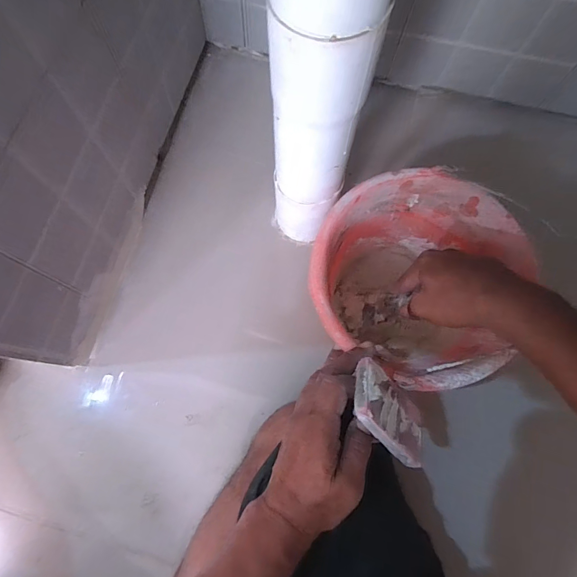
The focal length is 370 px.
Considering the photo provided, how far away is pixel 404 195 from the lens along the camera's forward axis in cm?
48.2

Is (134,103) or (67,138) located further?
(134,103)

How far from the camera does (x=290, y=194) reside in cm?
48.1

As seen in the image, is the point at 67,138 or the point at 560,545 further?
the point at 560,545

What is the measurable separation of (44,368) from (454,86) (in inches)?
31.11

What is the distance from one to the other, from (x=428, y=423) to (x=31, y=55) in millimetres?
618

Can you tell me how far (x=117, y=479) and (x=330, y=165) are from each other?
494mm

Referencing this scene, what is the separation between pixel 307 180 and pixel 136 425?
0.407 meters

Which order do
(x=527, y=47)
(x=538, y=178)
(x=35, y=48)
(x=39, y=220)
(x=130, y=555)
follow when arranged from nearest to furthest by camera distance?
1. (x=35, y=48)
2. (x=39, y=220)
3. (x=130, y=555)
4. (x=527, y=47)
5. (x=538, y=178)

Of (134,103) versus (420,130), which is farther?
(420,130)

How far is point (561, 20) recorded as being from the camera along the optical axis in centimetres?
51.7

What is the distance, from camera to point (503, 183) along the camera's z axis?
0.706 meters

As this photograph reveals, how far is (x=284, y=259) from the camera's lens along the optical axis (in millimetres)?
575

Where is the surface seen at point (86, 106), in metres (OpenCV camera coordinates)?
(-0.224, -0.200, 0.399)

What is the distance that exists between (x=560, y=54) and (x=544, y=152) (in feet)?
0.563

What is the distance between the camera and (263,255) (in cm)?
57.9

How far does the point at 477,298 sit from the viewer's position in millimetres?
335

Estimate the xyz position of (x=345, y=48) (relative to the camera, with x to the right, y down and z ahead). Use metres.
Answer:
(0.040, -0.171, 0.271)

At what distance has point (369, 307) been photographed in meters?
0.505

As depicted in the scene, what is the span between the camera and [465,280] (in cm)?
34.7

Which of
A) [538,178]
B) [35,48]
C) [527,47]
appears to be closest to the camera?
[35,48]

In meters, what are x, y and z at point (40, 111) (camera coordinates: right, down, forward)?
(-0.234, -0.166, 0.338)

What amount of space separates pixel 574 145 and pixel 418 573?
711 millimetres
